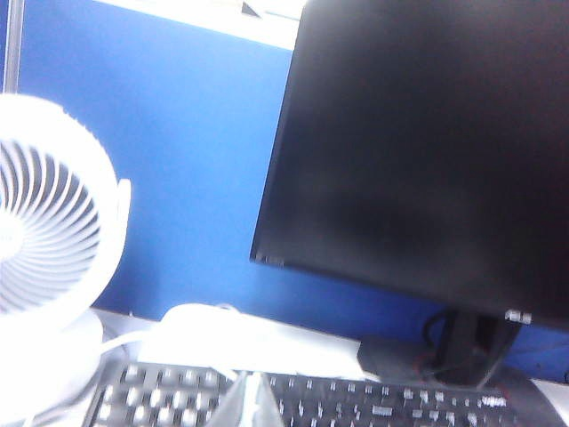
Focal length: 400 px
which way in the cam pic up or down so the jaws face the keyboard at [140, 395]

Down

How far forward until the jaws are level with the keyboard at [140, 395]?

0.171 m

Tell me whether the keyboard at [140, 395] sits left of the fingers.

Yes

